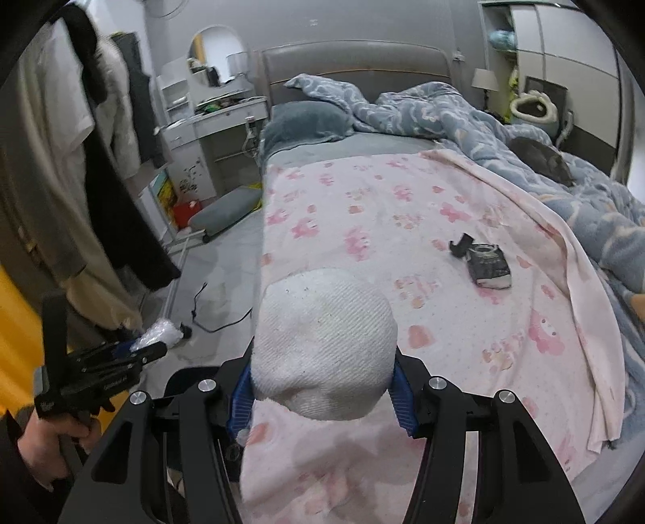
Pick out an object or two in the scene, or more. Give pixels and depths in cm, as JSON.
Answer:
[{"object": "small black scrap", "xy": [460, 244], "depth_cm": 32.3}, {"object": "bubble wrap", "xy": [161, 333], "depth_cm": 24.0}, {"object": "black packet", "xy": [489, 266], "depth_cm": 27.0}]

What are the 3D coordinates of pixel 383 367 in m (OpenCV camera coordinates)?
(0.023, 0.035, 0.084)

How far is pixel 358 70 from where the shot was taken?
4.223 ft

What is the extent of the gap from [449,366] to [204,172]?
1723mm

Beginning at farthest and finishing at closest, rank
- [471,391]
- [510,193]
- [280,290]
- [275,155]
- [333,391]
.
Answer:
[275,155] → [510,193] → [471,391] → [280,290] → [333,391]

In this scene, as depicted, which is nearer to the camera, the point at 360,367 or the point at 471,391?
the point at 360,367

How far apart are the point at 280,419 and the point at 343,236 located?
0.277 m

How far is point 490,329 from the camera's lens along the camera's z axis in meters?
0.223

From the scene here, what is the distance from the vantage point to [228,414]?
0.214 ft

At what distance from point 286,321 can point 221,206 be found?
1473 mm

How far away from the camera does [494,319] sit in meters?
0.230

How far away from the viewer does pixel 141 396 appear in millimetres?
61

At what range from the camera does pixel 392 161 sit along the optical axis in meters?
0.619

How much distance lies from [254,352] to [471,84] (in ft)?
8.499

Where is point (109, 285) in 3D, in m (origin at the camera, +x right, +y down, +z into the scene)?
(-0.544, 0.035, 0.459)

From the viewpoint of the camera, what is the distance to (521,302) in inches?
9.21

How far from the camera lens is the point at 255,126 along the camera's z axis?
1338 millimetres

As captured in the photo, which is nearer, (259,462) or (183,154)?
(259,462)
